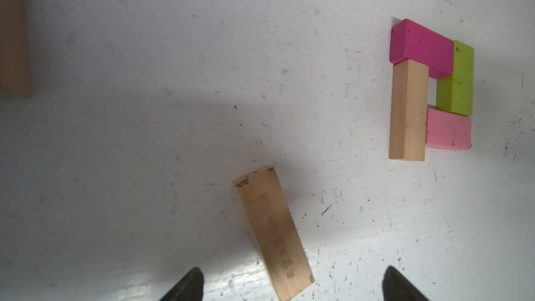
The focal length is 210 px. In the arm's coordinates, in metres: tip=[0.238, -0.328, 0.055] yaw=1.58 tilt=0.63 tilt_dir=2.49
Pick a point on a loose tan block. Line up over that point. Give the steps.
Loose tan block: at (274, 234)
Going straight down, the gripper lands at: (272, 253)
Error right in the image: about 0.001 m
Error up in the image: about 0.010 m
Image right, in the arm's axes = (cos(yaw), sin(yaw)) = (cos(1.58), sin(1.58)) = (-0.009, 1.000)
Image up, in the arm's axes = (-sin(yaw), cos(yaw)) = (-1.000, -0.009)
Move = error right * image right + error up * image up = 0.001 * (-0.009, 1.000) + 0.010 * (-1.000, -0.009) = (-0.010, 0.001) m
Target = tip + move = (0.238, -0.328) + (-0.010, 0.001) = (0.228, -0.327) m
Length of the move = sqrt((-0.010)^2 + 0.001^2) = 0.010 m
Lined up already (within 0.02 m)? 0.010 < 0.02, so yes
